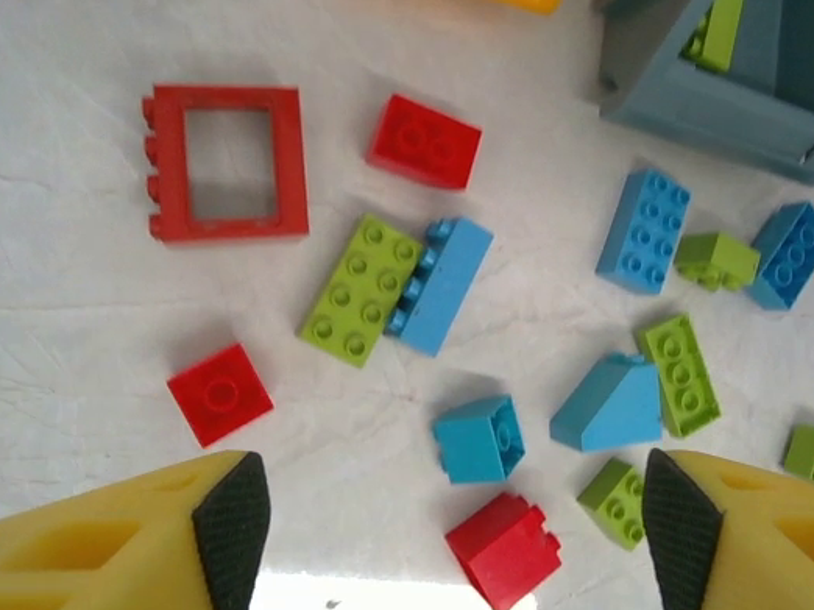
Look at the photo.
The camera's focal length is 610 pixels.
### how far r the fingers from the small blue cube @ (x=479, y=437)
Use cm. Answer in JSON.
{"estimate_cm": 19.5}

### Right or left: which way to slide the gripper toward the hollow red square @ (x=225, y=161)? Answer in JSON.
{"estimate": "left"}

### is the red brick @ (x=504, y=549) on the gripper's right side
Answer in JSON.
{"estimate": true}

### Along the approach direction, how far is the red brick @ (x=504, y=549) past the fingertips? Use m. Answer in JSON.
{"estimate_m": 0.121}

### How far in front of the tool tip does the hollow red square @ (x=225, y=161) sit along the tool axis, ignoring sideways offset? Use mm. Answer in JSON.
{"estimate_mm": 200}

